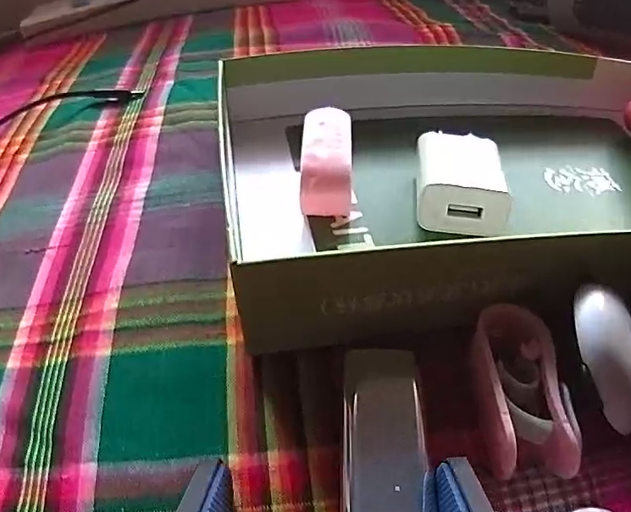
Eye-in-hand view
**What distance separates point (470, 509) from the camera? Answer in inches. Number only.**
3.5

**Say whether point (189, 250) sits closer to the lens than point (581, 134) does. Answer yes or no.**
yes

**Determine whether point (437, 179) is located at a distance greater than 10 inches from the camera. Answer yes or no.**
no

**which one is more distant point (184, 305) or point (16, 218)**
point (16, 218)

